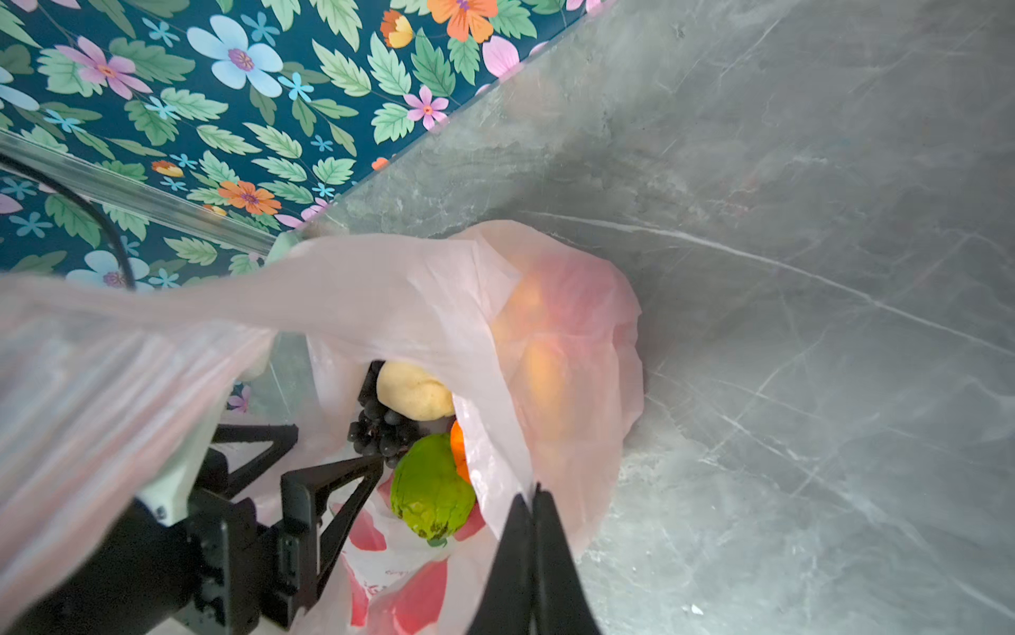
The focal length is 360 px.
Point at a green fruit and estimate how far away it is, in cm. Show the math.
Position in the image: (431, 495)
Opposite edges: (391, 506), (459, 476)
Span in pixels = sqrt((459 - 391)^2 + (506 - 476)^2) = 74 px
True span ≈ 5.7 cm
Distance from the camera = focal length * true span / span in pixels = 360 * 5.7 / 74 = 27.7 cm
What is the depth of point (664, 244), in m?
0.267
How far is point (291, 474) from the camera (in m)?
0.183
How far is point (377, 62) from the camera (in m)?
0.432
